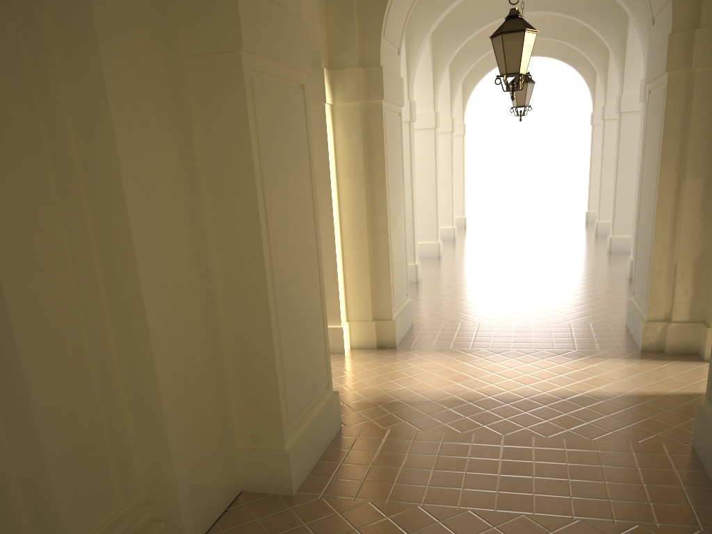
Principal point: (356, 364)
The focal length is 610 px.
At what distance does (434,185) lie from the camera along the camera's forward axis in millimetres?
17325

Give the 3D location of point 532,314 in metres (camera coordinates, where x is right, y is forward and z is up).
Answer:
(3.15, 10.87, 0.88)

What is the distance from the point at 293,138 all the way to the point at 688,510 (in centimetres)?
448

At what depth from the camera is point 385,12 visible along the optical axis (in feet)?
26.6

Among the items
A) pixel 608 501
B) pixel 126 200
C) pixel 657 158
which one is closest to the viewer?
pixel 126 200

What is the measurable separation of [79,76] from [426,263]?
13.8 metres

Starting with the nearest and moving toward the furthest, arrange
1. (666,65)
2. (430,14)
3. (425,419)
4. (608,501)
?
1. (608,501)
2. (425,419)
3. (666,65)
4. (430,14)

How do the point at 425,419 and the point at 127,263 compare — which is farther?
the point at 425,419

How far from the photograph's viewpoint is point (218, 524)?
5.03m

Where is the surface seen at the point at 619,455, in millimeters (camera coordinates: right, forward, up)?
(2470, 5716, -854)

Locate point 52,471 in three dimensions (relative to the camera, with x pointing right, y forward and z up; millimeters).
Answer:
(-1873, 3758, -660)

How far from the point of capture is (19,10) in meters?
3.42

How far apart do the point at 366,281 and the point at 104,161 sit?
570cm

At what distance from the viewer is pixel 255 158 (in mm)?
4612

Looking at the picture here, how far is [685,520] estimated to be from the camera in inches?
184

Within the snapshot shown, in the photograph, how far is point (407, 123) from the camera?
13.4 metres

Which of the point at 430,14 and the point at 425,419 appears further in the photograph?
the point at 430,14

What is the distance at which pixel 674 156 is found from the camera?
305 inches

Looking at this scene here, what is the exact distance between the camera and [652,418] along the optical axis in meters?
6.44

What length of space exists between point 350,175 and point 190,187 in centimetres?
459

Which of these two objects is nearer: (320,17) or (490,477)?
(490,477)

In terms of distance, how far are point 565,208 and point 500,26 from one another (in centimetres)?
2583

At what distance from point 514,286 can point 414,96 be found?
6826 mm
